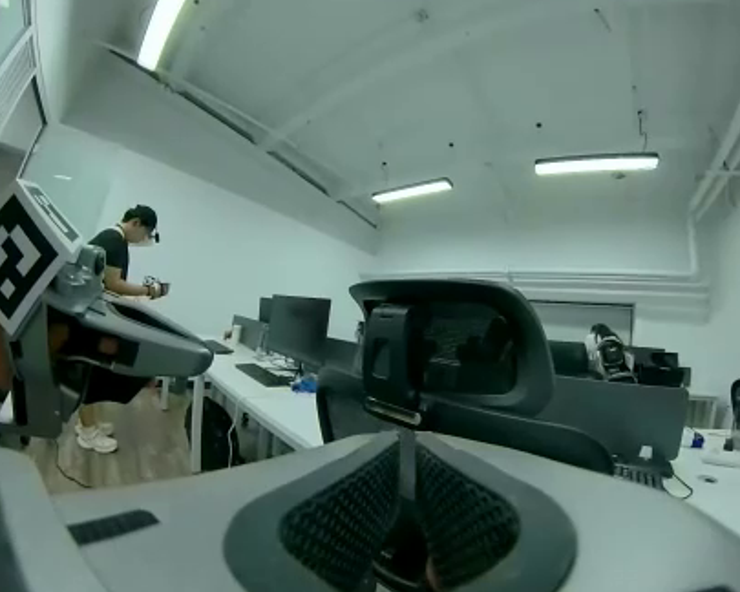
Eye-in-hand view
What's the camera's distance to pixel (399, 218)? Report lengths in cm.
Approx. 520.0 cm.

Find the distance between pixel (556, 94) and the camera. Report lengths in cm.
Approx. 197.7 cm.

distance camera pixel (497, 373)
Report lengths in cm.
Approx. 31.1 cm.

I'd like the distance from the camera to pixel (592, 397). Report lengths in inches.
Approx. 29.3 in.

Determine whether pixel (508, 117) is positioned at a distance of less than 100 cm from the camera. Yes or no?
No.

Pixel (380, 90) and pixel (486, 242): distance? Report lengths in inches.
Approx. 102.7 in.

